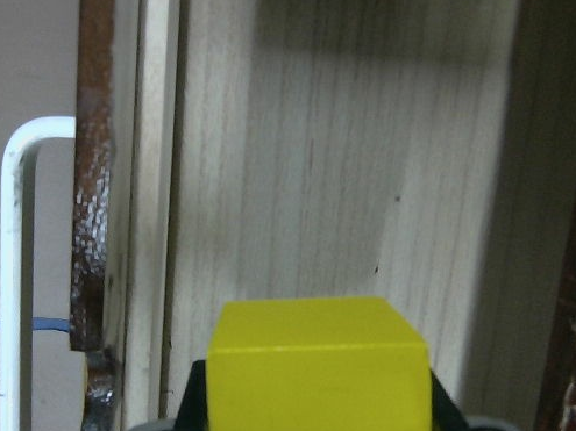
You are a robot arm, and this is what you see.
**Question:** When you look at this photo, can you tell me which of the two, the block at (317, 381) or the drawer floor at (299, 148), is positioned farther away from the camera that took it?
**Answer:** The drawer floor

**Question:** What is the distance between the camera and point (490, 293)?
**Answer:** 23.9 centimeters

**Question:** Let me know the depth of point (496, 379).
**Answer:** 24.7 centimeters

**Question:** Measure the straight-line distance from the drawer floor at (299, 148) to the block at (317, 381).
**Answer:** 11.2 centimeters

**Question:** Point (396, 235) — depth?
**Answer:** 22.8 centimeters

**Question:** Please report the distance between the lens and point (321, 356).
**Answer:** 12.4 centimeters

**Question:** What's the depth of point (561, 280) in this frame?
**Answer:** 16.0 centimeters

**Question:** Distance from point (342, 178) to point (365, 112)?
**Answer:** 2.8 centimeters

